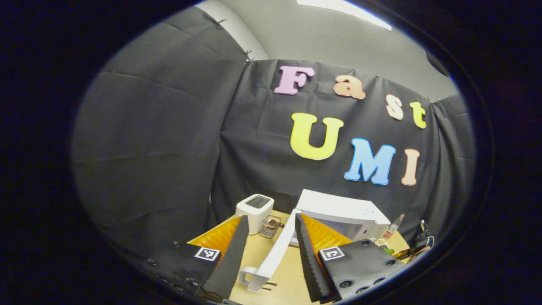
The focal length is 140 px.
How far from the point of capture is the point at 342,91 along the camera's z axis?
78.0 centimetres

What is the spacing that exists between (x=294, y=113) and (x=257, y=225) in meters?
0.79

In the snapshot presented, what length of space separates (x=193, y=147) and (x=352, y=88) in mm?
1194

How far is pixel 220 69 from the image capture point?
29.07 inches

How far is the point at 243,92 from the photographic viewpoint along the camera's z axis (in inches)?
36.68

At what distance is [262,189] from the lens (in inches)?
35.31

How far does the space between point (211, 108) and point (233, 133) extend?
25.9 cm

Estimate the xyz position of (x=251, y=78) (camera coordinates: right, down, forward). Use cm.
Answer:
(-16.3, -73.4, 94.7)

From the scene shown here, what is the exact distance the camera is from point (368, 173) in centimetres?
73.9

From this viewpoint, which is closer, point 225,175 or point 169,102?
point 169,102

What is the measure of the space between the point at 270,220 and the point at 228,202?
0.49m

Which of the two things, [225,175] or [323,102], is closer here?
[323,102]

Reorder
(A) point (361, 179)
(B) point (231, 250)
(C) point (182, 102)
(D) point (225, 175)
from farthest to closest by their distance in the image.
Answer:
1. (D) point (225, 175)
2. (A) point (361, 179)
3. (C) point (182, 102)
4. (B) point (231, 250)

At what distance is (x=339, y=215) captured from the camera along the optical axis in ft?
1.38

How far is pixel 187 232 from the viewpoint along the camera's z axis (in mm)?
695

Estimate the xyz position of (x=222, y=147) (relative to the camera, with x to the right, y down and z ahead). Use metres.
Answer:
(-0.357, -0.069, 0.953)

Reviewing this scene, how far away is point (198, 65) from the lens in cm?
57.2

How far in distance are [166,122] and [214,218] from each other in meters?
0.95

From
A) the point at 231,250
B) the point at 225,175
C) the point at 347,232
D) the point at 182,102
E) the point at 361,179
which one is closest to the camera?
the point at 231,250

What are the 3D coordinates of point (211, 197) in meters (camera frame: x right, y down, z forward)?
(-0.488, 0.389, 0.989)

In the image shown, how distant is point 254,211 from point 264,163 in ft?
1.37

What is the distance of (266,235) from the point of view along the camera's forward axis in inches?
22.28

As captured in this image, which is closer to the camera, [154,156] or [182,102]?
[154,156]
